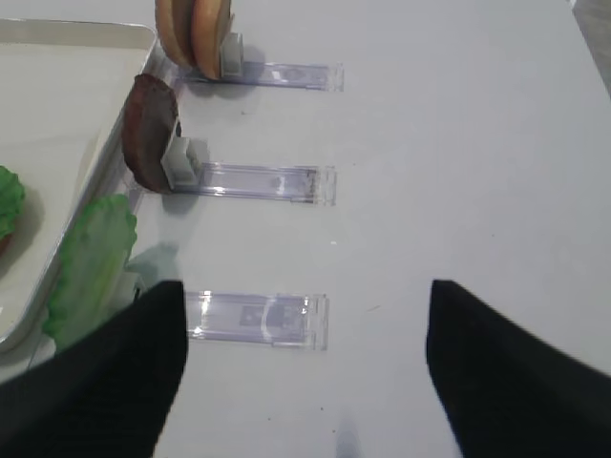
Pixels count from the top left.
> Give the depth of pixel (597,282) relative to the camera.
14.0 inches
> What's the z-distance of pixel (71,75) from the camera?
19.4 inches
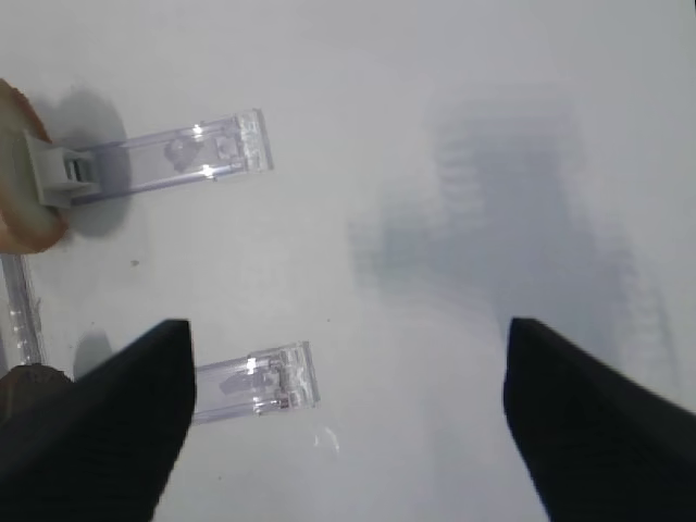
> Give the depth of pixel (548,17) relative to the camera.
12.8 inches
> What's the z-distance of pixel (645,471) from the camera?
2.7 inches
